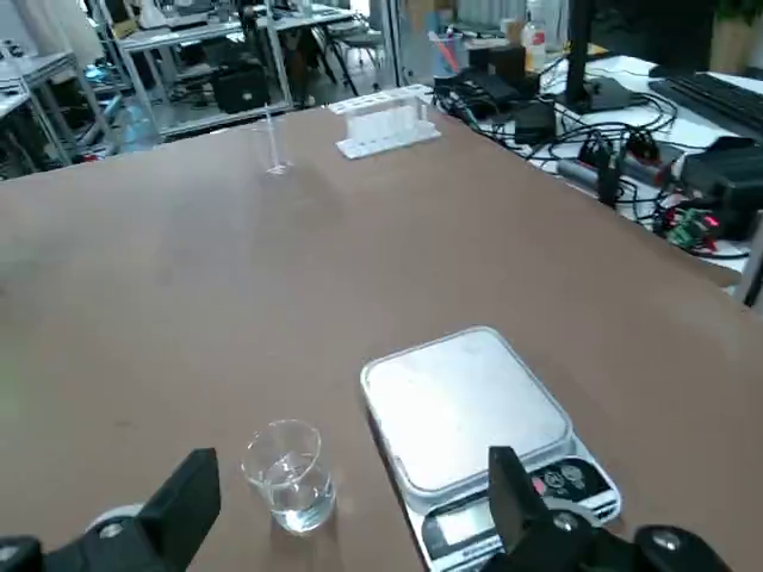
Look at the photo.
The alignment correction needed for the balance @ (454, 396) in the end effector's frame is 7cm to the right and 7cm down.
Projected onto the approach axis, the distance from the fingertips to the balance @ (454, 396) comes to 24cm.
